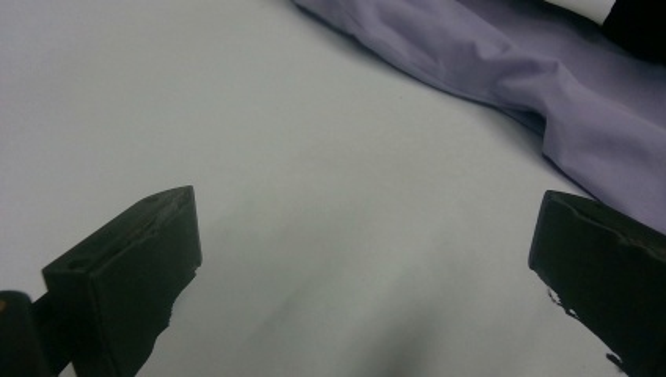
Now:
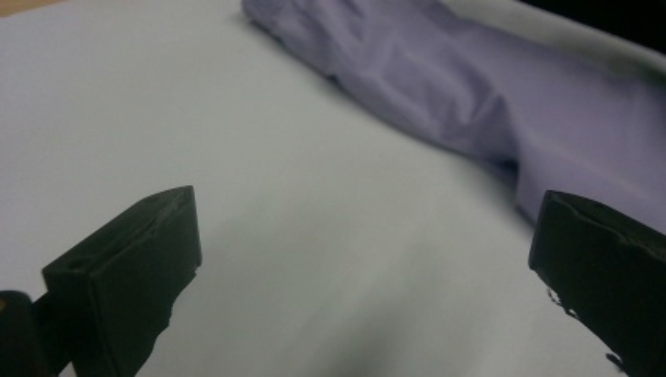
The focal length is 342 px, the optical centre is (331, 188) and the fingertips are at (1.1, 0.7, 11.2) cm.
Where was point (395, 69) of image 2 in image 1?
[410, 21]
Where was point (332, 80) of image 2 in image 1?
[352, 39]
